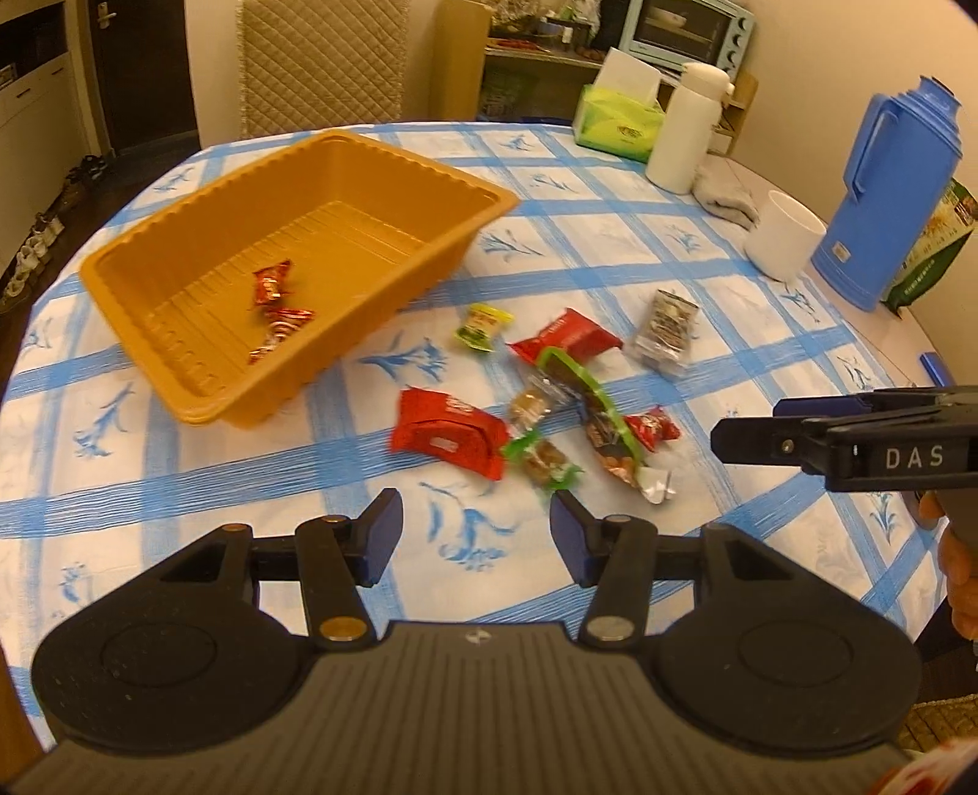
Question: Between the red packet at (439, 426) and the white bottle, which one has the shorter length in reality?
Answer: The red packet.

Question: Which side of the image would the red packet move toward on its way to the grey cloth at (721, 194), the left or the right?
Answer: Right.

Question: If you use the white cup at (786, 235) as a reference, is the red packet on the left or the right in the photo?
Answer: Left.

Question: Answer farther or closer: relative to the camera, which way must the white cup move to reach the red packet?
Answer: Closer.

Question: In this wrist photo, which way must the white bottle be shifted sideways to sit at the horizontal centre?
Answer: Left.

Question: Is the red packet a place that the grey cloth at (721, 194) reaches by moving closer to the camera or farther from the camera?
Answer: Closer.

